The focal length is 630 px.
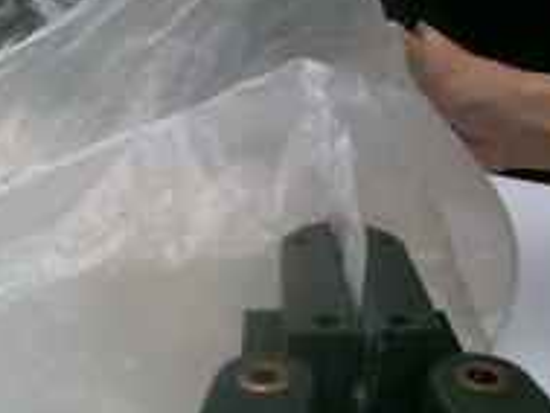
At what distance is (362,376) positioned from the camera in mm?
83

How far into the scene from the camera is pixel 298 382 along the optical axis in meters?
0.07

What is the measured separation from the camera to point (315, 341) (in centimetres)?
8.2

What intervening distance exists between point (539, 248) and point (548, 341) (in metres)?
0.11

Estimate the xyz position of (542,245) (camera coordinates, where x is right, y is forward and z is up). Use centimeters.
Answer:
(20.5, 48.2, -3.0)

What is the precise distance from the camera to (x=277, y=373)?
0.242ft

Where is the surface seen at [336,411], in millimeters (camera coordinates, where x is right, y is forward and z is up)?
(8, 82, -27)

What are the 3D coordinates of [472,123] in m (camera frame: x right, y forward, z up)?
(0.109, 0.351, 0.045)

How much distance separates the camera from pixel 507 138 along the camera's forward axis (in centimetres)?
35.4

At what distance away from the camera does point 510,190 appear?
56.3 cm

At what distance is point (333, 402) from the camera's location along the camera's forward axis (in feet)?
0.27

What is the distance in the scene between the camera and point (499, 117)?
346 mm

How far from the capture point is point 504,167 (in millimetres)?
374
